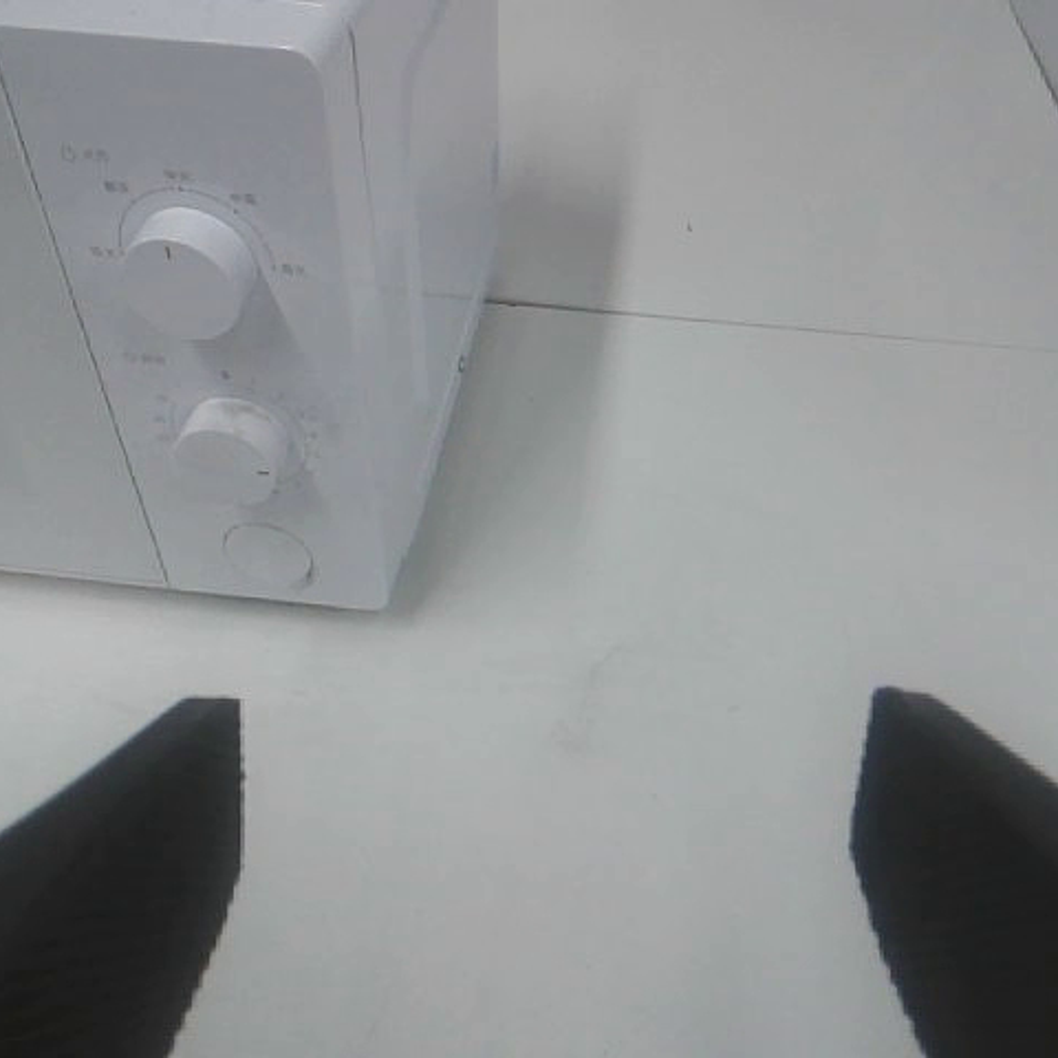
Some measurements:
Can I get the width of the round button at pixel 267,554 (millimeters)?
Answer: About 35 millimeters
